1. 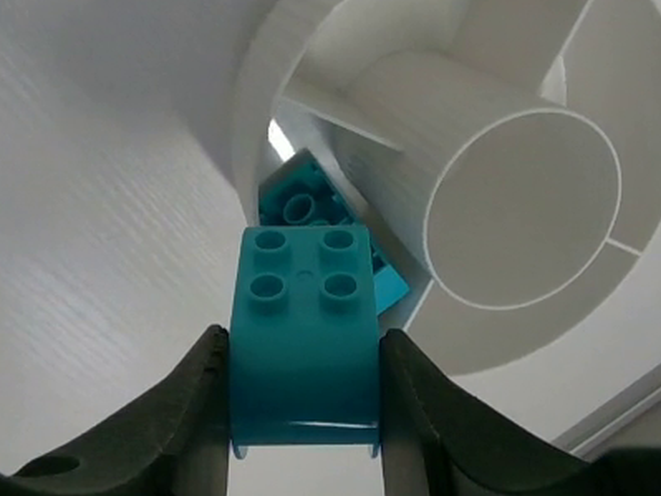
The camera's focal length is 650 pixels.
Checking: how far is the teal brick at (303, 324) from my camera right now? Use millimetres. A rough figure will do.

135

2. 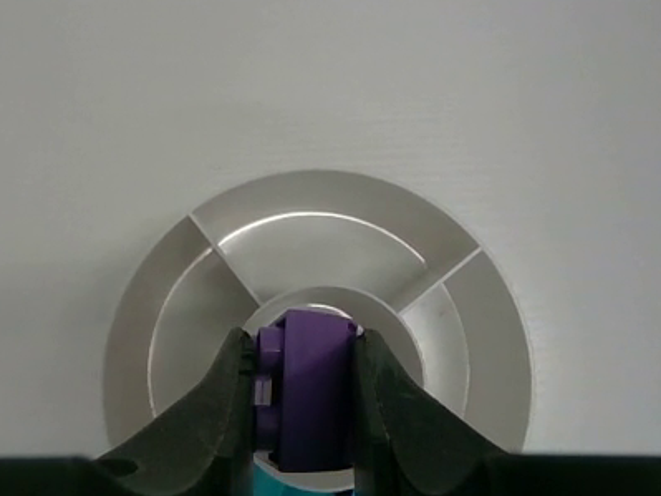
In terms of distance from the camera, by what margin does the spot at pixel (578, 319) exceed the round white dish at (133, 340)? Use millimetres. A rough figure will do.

81

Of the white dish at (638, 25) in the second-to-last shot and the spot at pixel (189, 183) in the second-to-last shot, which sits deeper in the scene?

spot at pixel (189, 183) in the second-to-last shot

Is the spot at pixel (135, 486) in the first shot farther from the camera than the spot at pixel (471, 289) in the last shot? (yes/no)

no

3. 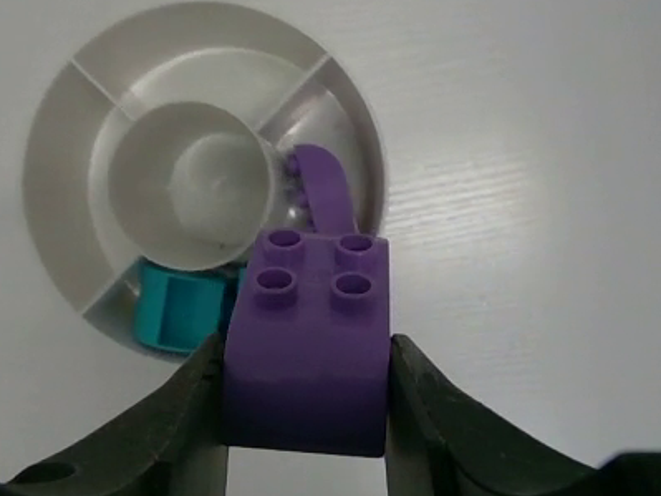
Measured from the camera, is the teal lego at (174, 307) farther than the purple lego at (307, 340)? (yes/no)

yes

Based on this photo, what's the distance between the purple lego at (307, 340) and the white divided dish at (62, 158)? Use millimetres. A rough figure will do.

210

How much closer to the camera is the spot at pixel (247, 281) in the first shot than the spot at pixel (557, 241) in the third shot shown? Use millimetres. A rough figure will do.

215

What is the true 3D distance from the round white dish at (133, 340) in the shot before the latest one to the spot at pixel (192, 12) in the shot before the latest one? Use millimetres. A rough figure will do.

177

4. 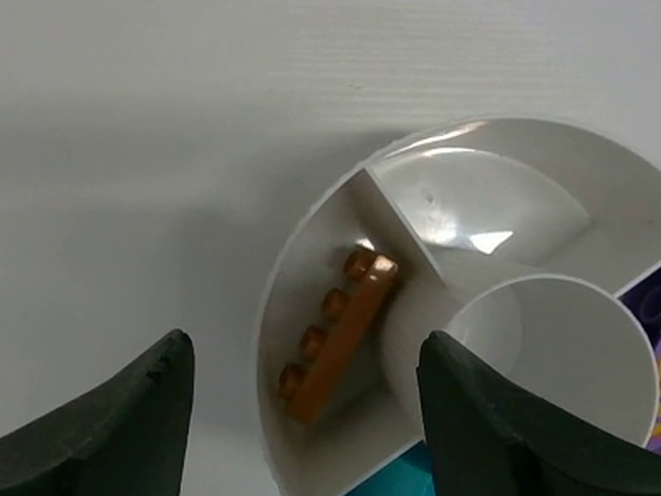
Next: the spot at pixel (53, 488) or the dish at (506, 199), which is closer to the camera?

spot at pixel (53, 488)

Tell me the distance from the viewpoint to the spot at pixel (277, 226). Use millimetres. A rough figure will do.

274

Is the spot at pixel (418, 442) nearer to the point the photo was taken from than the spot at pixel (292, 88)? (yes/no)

yes

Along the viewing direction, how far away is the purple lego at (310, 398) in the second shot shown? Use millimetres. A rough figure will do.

126

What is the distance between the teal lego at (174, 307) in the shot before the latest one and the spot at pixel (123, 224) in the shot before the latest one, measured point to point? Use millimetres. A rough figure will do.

49

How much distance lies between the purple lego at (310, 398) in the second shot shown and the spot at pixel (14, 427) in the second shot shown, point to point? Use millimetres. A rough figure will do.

228

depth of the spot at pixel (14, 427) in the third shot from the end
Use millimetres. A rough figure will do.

296

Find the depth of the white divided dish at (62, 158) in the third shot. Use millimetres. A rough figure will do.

289

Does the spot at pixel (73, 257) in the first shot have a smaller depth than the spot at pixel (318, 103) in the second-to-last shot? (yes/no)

yes

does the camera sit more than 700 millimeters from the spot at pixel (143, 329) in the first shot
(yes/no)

no

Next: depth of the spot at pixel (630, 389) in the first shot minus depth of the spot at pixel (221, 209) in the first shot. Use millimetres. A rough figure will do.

140

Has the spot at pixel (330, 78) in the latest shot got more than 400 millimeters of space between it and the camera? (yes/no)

no

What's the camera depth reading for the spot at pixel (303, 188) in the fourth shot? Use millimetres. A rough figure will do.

273

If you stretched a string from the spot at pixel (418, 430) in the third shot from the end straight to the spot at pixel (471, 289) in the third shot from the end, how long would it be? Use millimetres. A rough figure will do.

160

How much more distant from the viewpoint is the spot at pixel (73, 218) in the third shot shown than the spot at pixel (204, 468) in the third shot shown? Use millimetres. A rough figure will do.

200

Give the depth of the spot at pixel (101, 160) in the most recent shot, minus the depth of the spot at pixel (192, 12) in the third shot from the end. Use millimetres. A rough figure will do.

-64

